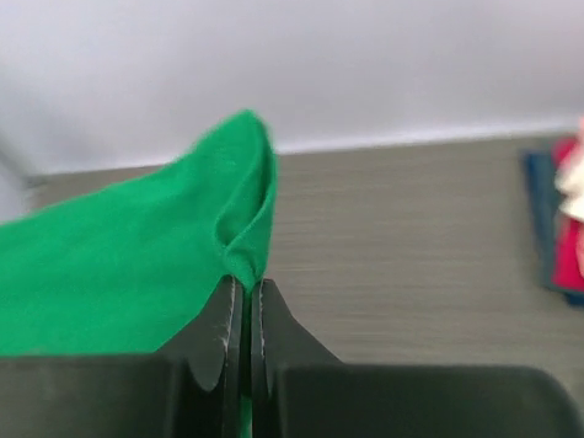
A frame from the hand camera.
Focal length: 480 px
depth of the surface at (492,137) = 681 mm
the surface at (288,241) camera distance = 677 mm
camera-nearest of the surface at (38,167) and the surface at (252,97) = the surface at (252,97)
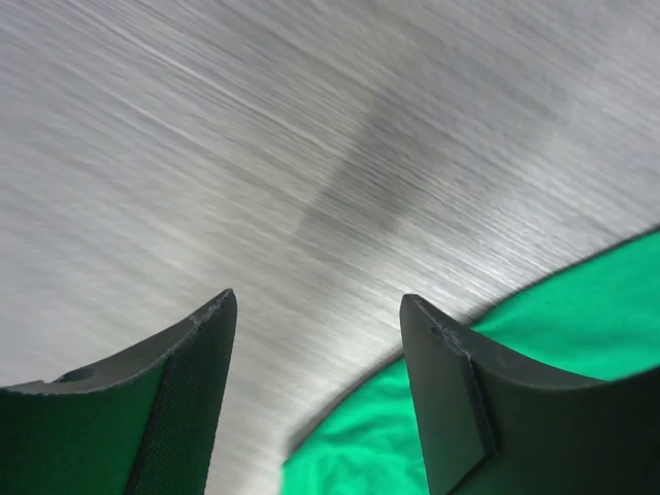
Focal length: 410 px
depth of the surface at (63,173) = 183 mm
the surface at (383,303) camera distance = 189 mm
camera-nearest of the surface at (471,154) and the surface at (255,244) = the surface at (471,154)
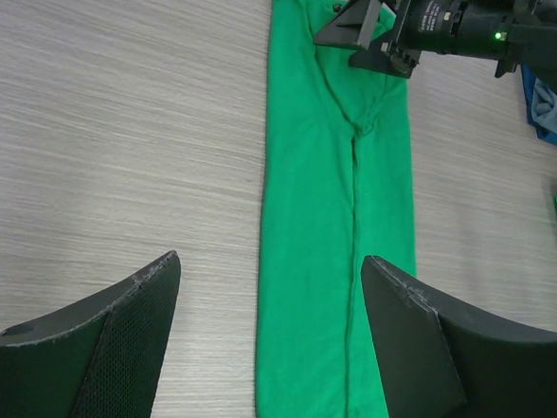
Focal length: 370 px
depth of the surface at (213,87) = 435 mm
the surface at (302,382) camera distance = 382 mm
camera-nearest of the surface at (435,282) and the surface at (123,186) = the surface at (123,186)
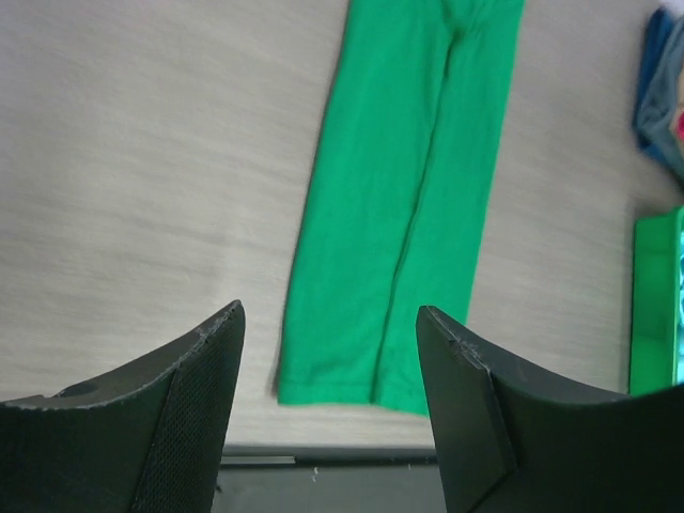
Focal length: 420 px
depth of the surface at (431,366) = 127 mm
the surface at (538,162) camera distance = 514 mm
camera-nearest of the surface at (658,33) and the surface at (67,235) = the surface at (67,235)
